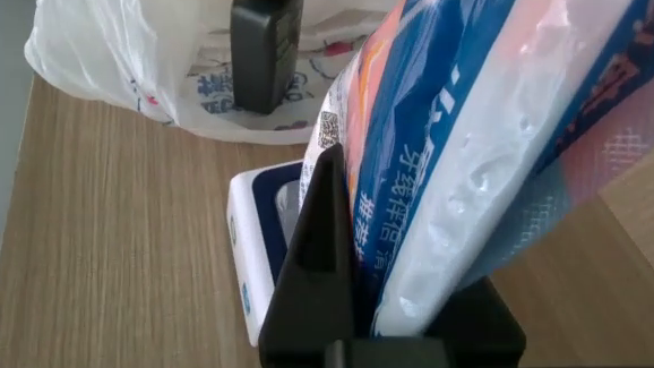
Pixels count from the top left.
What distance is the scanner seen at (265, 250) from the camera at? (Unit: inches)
8.3 in.
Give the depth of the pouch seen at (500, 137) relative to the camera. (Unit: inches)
2.0 in.
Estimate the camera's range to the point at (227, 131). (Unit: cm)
27.3 cm.
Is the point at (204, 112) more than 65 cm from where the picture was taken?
No.
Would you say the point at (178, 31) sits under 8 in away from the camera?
No.
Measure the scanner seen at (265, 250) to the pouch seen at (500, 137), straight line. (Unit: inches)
7.0 in.
